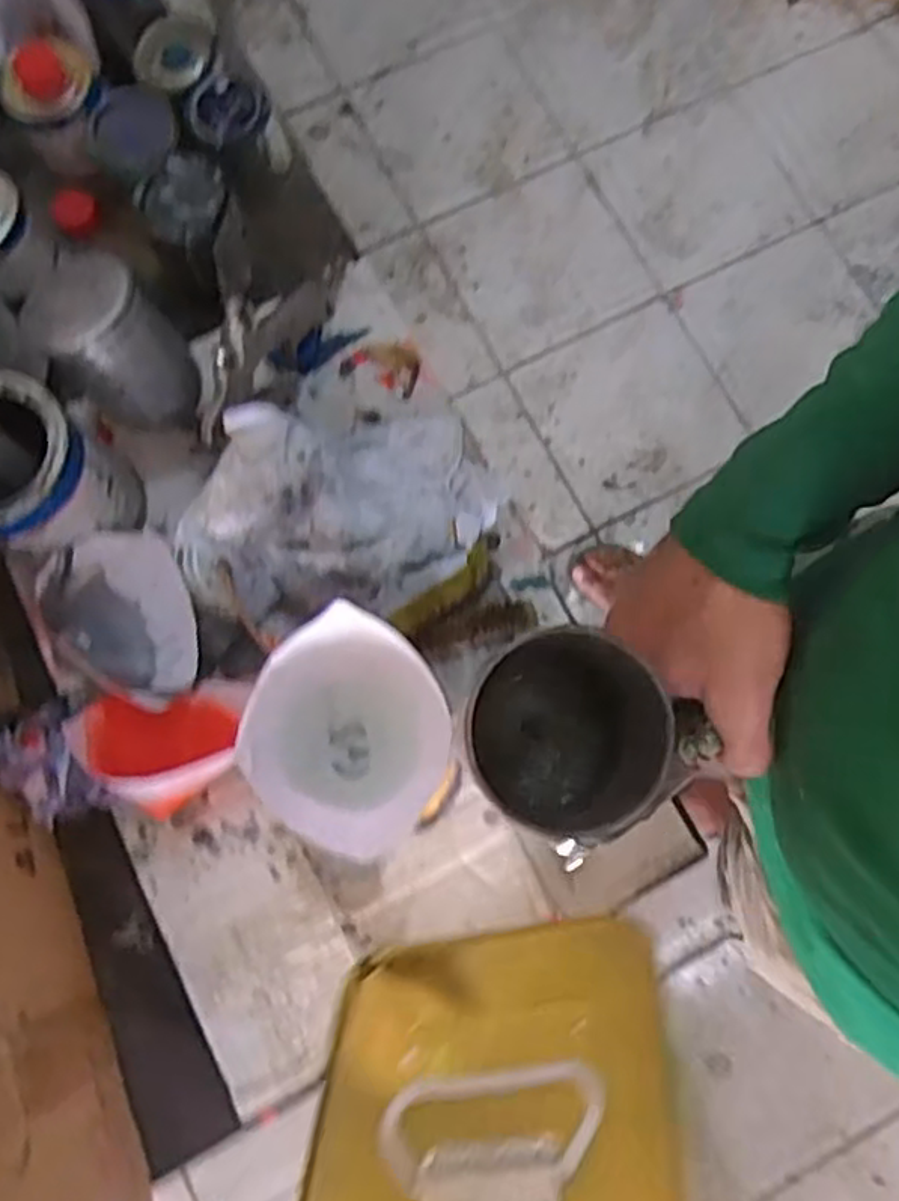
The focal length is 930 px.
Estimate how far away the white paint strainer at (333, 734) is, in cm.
54.0
